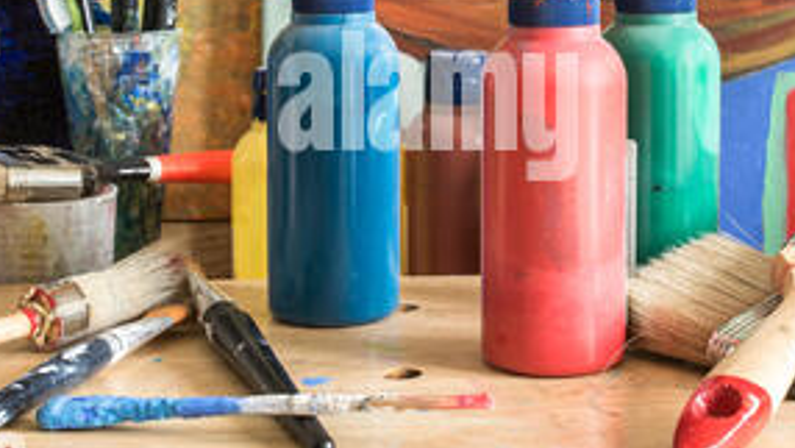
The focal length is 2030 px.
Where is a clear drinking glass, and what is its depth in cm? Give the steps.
Pixel: (123, 112)
Edges: (112, 34), (140, 246)
Span in pixels = √((140 − 112)² + (246 − 34)²) = 214 px
Actual span ≈ 11.0 cm
Depth = focal length × actual span ÷ span in pixels = 2030 × 11.0 ÷ 214 = 104.3 cm
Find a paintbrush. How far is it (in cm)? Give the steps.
Pixel: (243, 404)
Edges: (37, 416), (487, 399)
Span in pixels = √((487 − 37)² + (416 − 399)²) = 450 px
Actual span ≈ 17.3 cm
Depth = focal length × actual span ÷ span in pixels = 2030 × 17.3 ÷ 450 = 78.0 cm
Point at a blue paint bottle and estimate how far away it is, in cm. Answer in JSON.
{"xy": [334, 151], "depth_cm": 89.8}
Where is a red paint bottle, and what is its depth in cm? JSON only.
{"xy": [554, 176], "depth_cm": 82.7}
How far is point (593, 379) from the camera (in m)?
0.84
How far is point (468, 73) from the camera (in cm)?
99.1
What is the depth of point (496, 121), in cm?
82.9
